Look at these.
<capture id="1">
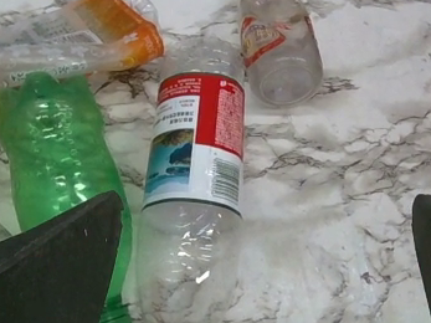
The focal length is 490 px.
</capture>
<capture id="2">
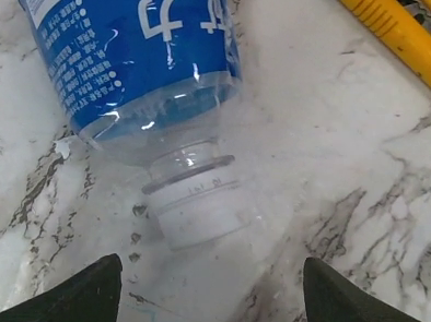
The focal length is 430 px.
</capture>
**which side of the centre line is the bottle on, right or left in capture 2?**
Left.

